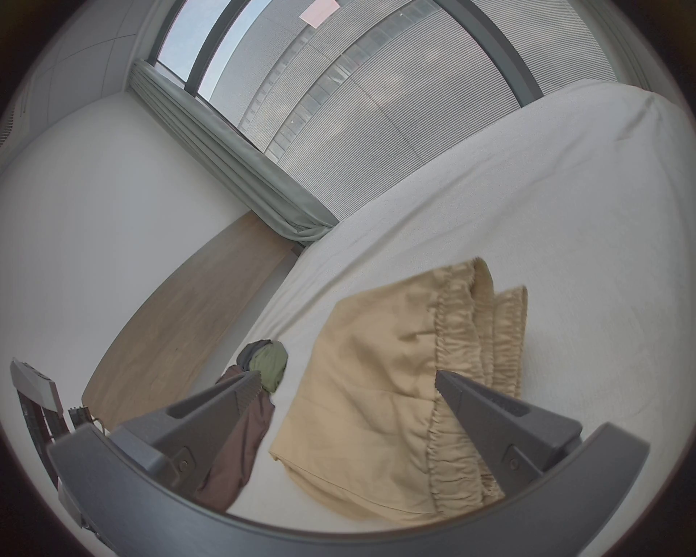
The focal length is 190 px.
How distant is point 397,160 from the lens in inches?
35.27

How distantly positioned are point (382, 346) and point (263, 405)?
0.967 ft

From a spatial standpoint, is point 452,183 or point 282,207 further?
point 282,207

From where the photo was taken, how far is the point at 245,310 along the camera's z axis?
0.906 meters

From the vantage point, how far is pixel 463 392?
6.5 cm

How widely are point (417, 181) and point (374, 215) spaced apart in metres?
0.208

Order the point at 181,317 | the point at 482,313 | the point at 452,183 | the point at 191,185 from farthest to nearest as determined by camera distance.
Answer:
1. the point at 191,185
2. the point at 181,317
3. the point at 452,183
4. the point at 482,313

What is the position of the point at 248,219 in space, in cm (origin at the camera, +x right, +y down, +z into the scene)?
(-63.8, -38.5, 110.3)

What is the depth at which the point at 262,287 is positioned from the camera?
1.022 metres

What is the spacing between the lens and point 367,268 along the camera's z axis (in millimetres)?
409

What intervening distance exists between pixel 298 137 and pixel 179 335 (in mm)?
1218

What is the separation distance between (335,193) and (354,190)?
123mm

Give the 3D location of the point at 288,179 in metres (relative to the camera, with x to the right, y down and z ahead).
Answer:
(-0.355, -0.600, 1.024)

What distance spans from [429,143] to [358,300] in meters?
0.998

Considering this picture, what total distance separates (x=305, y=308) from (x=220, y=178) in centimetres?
115.0

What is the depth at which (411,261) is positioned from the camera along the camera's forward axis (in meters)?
0.308

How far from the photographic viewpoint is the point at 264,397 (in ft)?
1.035

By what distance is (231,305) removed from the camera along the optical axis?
0.855 m

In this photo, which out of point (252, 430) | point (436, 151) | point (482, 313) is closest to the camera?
point (482, 313)

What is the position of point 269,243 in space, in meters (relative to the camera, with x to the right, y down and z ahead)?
(-0.495, -0.227, 1.140)

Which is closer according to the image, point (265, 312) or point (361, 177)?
point (265, 312)

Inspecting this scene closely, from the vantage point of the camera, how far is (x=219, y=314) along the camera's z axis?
79.6cm

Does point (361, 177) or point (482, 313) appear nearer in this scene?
point (482, 313)
